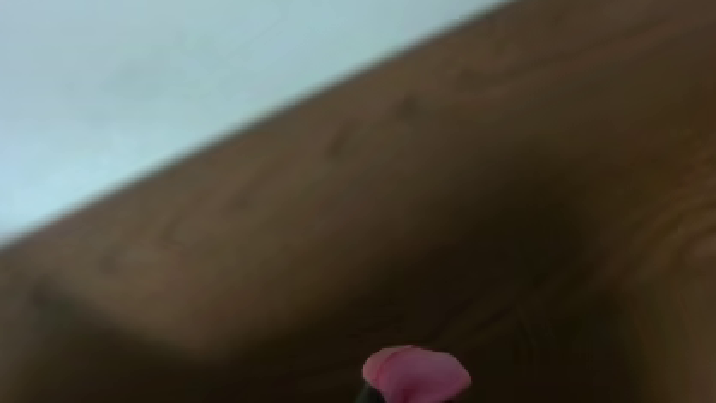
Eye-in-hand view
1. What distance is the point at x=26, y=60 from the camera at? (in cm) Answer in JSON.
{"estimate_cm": 54.7}
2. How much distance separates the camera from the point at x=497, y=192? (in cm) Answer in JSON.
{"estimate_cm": 52.6}
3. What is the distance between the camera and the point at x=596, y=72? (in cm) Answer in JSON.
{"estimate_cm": 52.6}
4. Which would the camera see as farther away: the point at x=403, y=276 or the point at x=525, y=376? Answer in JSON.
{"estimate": "point at x=403, y=276"}
